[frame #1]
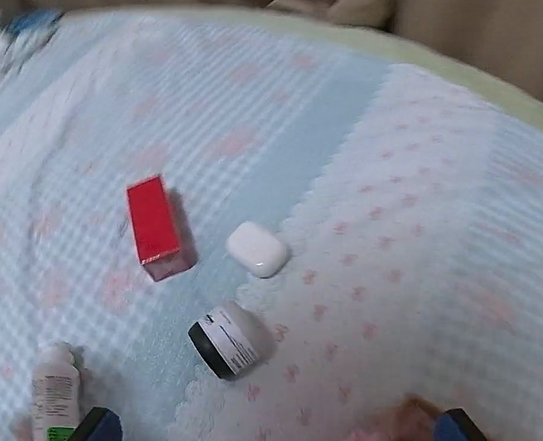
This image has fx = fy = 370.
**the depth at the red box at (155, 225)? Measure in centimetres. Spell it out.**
thirty-five centimetres

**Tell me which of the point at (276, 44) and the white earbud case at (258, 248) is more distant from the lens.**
the point at (276, 44)

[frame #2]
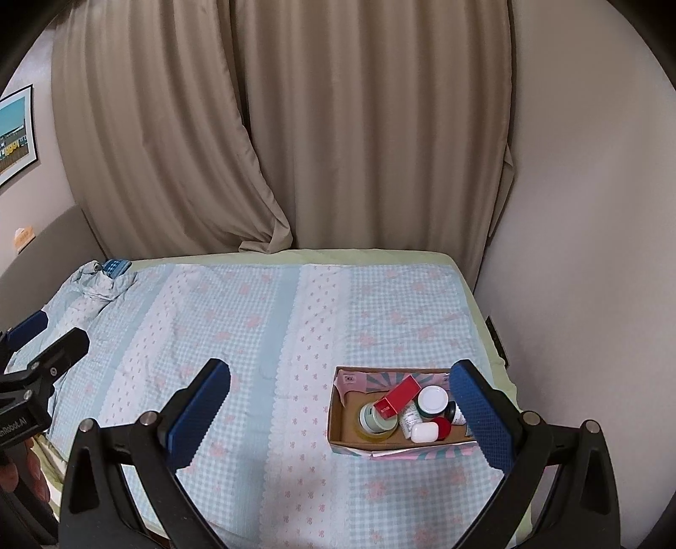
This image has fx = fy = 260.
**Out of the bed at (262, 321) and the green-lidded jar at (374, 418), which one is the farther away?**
the bed

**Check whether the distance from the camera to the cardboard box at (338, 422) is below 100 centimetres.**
yes

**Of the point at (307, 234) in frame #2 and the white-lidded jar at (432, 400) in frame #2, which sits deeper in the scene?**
the point at (307, 234) in frame #2

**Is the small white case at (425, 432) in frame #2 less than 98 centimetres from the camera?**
yes

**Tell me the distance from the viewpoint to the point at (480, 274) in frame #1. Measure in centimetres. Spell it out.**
thirty-three centimetres

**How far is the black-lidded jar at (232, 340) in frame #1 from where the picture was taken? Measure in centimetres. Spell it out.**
twenty-seven centimetres

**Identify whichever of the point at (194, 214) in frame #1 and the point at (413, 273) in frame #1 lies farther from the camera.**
the point at (194, 214) in frame #1

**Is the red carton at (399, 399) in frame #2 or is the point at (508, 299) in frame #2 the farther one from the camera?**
the point at (508, 299) in frame #2

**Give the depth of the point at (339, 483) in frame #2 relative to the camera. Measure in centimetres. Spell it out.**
forty-two centimetres

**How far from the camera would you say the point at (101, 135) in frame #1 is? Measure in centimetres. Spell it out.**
fifty centimetres

